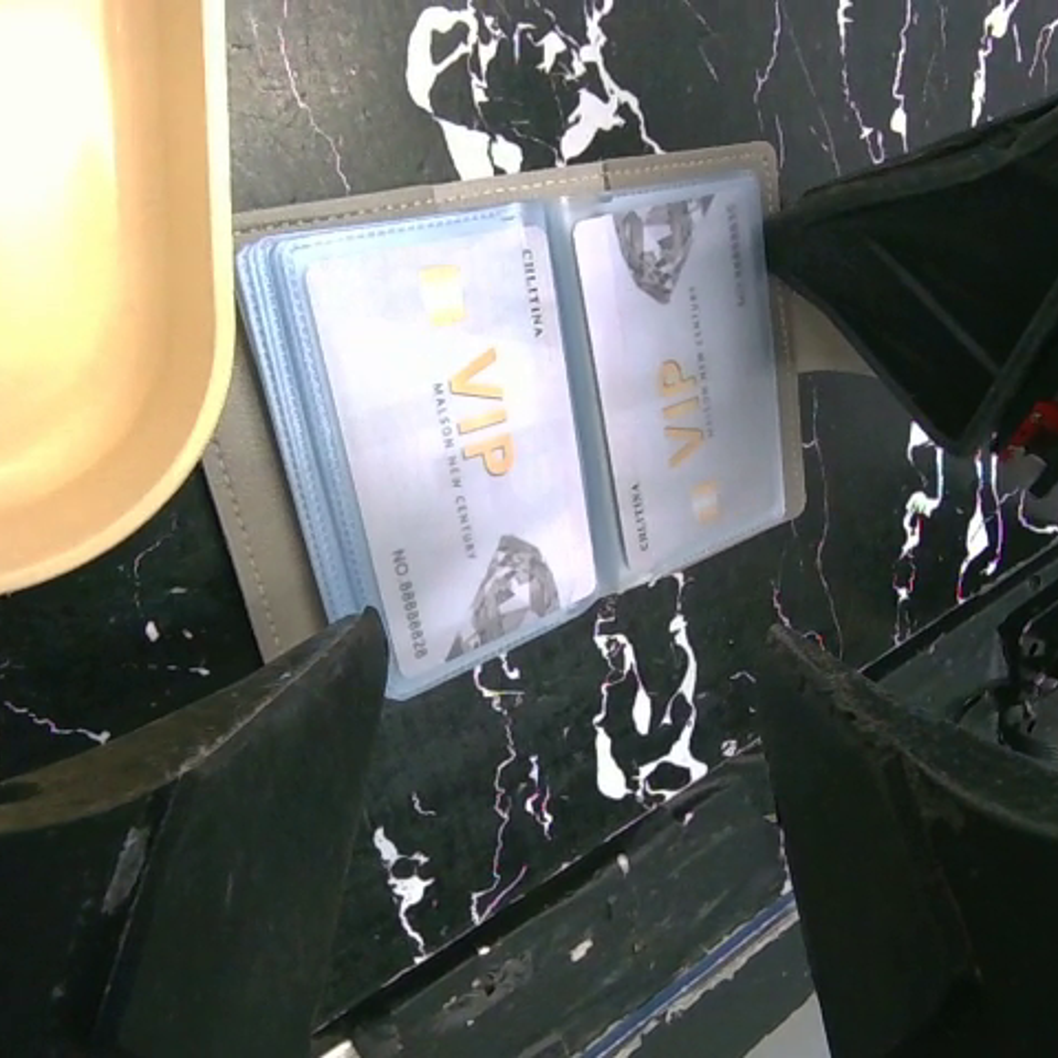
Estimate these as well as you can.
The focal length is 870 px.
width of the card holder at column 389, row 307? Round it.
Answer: roughly 10 cm
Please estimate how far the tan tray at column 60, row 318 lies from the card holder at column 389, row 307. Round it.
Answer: roughly 6 cm
